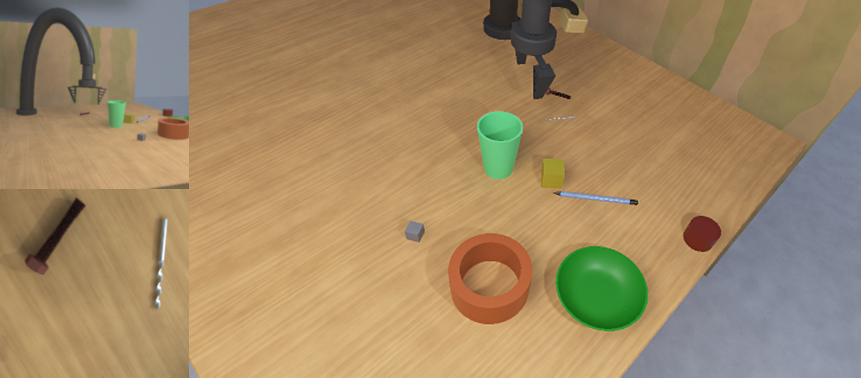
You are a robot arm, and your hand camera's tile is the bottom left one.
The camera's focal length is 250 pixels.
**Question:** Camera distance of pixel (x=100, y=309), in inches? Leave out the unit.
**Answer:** 6.4

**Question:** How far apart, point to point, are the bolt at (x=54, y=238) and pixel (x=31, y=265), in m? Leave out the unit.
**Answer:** 0.021

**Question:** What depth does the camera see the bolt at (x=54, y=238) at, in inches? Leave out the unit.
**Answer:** 5.9

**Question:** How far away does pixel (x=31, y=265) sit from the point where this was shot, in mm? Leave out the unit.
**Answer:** 147

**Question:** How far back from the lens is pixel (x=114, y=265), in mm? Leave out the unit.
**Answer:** 158

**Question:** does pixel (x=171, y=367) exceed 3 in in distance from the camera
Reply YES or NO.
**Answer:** YES

